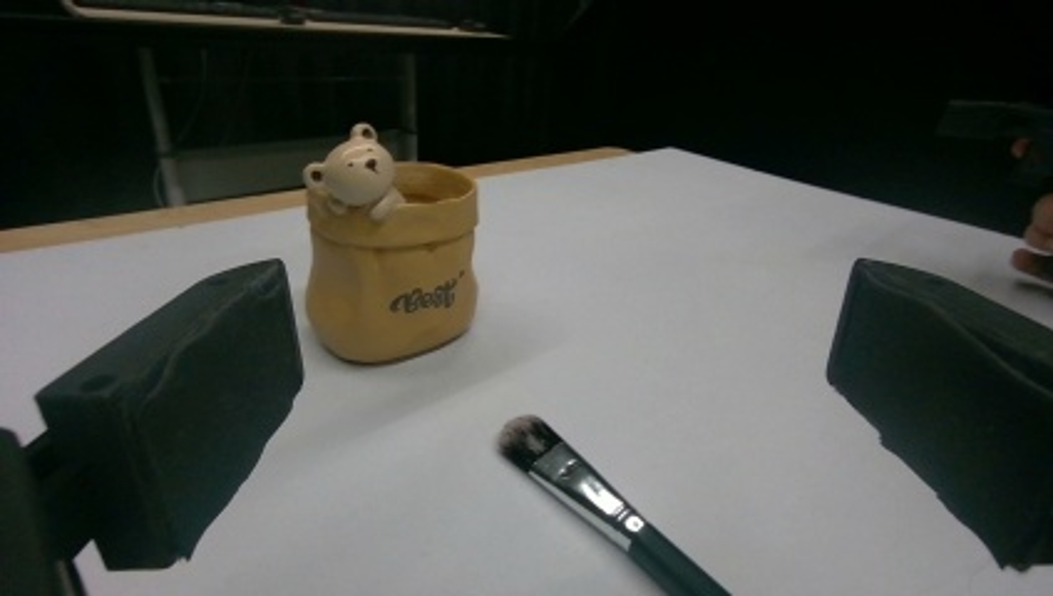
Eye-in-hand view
Can you see whether the tan sack-shaped pot near (396, 266) or the black-handled makeup brush near (604, 505) is farther from the camera?
Answer: The tan sack-shaped pot.
Can I get the width of the tan sack-shaped pot near (396, 266)?
Answer: 7.2 centimetres.
